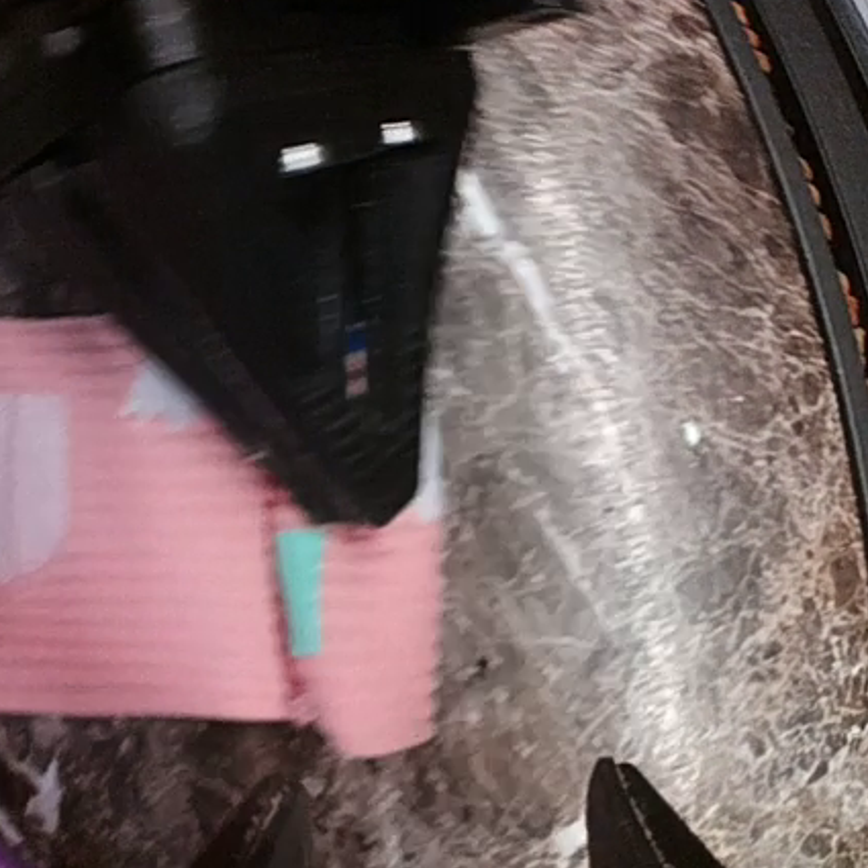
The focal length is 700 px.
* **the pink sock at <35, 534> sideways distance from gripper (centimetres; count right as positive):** -8.4
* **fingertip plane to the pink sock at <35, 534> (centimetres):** 4.4
